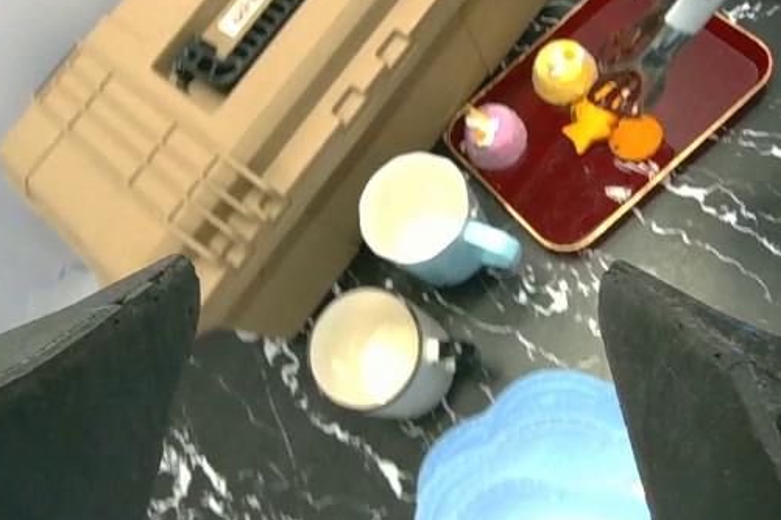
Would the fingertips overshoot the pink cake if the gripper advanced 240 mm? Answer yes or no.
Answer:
no
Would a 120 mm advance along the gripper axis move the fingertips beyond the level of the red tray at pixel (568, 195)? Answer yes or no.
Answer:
no
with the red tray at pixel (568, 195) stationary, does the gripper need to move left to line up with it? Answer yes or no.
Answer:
no
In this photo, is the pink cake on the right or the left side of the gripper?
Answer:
right
